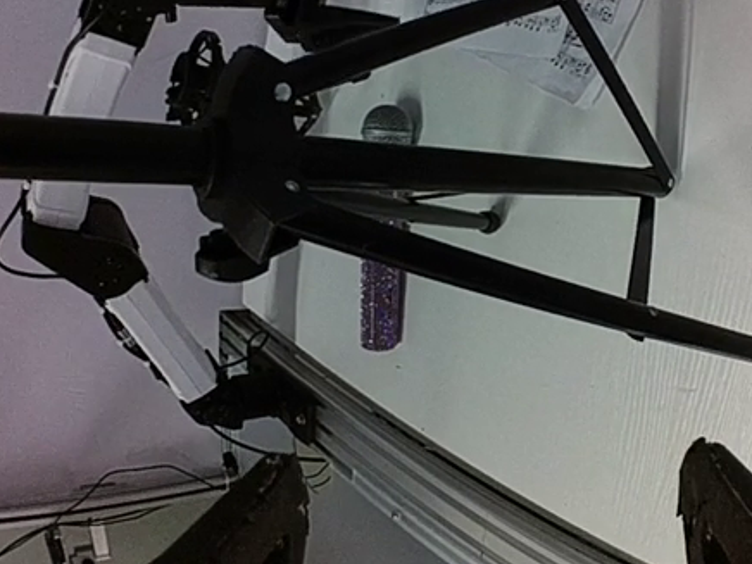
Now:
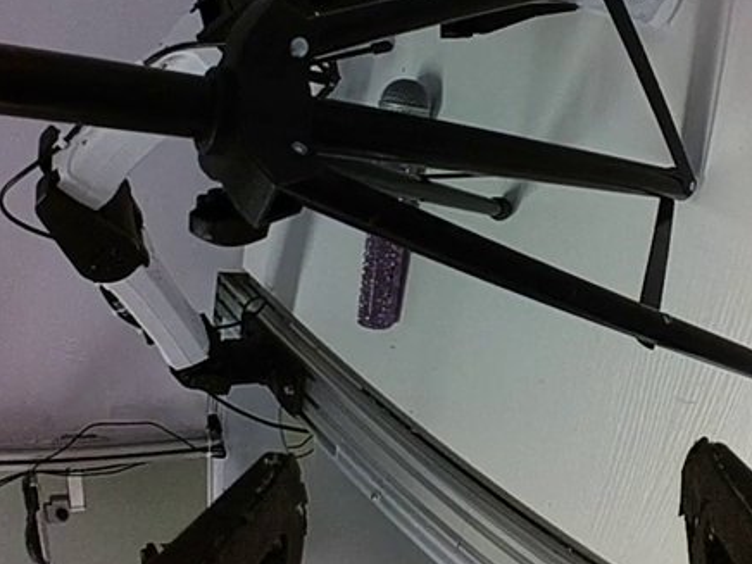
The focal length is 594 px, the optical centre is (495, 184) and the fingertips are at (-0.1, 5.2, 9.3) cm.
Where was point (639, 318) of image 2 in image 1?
[628, 314]
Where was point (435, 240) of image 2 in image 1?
[428, 259]
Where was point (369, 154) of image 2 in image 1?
[358, 184]
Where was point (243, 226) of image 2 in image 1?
[246, 263]
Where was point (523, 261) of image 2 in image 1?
[514, 271]
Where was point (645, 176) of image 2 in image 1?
[624, 178]
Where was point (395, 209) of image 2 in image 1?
[387, 233]
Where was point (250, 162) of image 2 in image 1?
[248, 203]
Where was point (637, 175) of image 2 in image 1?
[616, 177]
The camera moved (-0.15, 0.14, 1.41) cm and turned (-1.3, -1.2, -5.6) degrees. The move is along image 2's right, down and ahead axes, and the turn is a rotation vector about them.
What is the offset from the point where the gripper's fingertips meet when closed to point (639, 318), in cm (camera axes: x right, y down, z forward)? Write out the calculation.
In image 1: (628, 314)
Lens distortion: too large to triangulate
Depth by eye ≈ 21.2 cm
Right of the camera ≈ 5.3 cm
Down from the camera ≈ 5.0 cm
Offset = (right, down, depth) - fingertips = (5.3, 5.0, 21.2) - (-0.1, 5.2, 9.3) = (5.4, -0.2, 11.9) cm
If I closed now, would that point be between the fingertips? no
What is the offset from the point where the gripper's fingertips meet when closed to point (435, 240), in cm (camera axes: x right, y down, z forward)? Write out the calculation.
In image 1: (428, 259)
Lens distortion: small
Corrected for the turn = (428, 259) rotated by (1.3, 1.2, 5.6) degrees = (434, 239)
Disparity in x = 434 - 435 = -1 px, too small to triangulate
Depth by eye ≈ 18.0 cm
Right of the camera = (x - centre x) * depth / focal length = (435 - 495) * 18.0 / 594 = -1.8 cm
Down from the camera = (y - centre y) * depth / focal length = (240 - 184) * 18.0 / 594 = 1.7 cm
Offset = (right, down, depth) - fingertips = (-1.8, 1.7, 18.0) - (-0.1, 5.2, 9.3) = (-1.7, -3.5, 8.7) cm
If I closed now, would that point be between the fingertips? no
